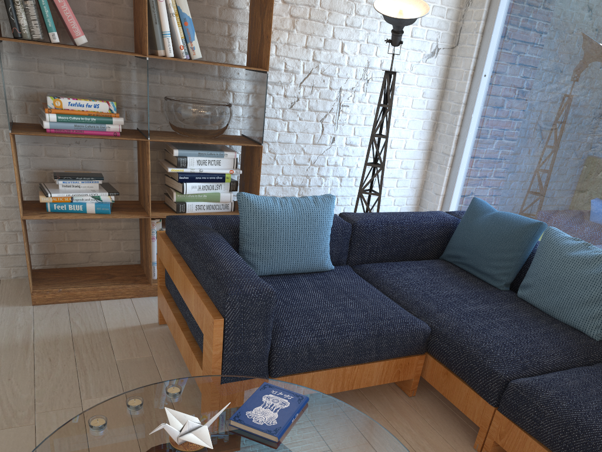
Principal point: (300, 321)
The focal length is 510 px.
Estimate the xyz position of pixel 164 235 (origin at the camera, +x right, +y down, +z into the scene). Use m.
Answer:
(-0.69, -0.43, 2.59)

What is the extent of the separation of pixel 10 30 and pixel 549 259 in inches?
117

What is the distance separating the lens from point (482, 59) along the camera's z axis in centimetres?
354

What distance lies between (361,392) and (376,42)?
2.46 m

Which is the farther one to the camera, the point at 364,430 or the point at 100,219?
the point at 100,219

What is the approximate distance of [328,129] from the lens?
3.61 metres

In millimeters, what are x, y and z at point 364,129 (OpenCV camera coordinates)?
(460, -1395, 3729)

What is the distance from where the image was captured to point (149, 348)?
264 cm

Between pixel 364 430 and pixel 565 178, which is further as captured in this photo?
pixel 565 178

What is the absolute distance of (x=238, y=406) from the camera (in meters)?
1.60

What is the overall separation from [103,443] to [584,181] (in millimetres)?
2985

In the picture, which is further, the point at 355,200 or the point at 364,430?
the point at 355,200

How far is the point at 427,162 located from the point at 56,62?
8.80 ft

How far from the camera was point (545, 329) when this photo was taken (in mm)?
2355

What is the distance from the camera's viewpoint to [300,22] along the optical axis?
10.5 ft

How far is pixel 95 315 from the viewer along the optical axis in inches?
113

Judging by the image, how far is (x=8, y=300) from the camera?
115 inches

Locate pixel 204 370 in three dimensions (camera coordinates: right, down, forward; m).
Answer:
(-0.38, 0.19, 2.03)

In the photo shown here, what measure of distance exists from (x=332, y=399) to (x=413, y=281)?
124cm

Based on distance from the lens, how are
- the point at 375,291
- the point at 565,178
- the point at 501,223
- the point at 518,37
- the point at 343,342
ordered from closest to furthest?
the point at 343,342, the point at 375,291, the point at 501,223, the point at 565,178, the point at 518,37

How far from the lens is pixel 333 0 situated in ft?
10.6

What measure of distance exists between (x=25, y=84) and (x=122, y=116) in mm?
511

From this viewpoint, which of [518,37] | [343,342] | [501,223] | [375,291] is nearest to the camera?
[343,342]
